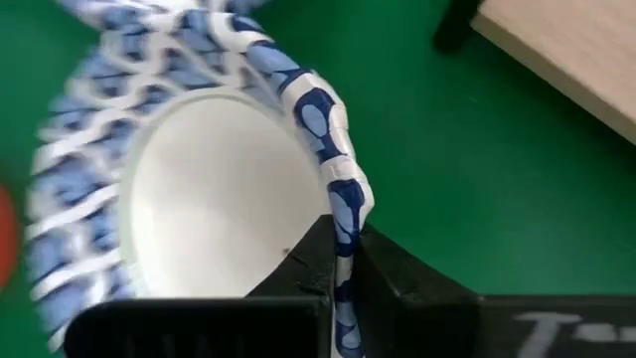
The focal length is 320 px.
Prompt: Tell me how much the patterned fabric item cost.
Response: Can't tell from the photo.

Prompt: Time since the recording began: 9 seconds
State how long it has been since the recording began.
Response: 9 seconds

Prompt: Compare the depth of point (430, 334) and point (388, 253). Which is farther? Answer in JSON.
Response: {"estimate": "point (388, 253)"}

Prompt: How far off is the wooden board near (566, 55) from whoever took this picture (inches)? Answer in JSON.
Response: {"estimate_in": 4.2}

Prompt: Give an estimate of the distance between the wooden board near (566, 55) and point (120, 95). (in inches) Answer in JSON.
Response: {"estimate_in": 7.2}

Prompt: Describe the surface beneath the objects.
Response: The objects are over a plain green surface.

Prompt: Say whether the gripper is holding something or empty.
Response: The gripper is holding part of a patterned fabric item.

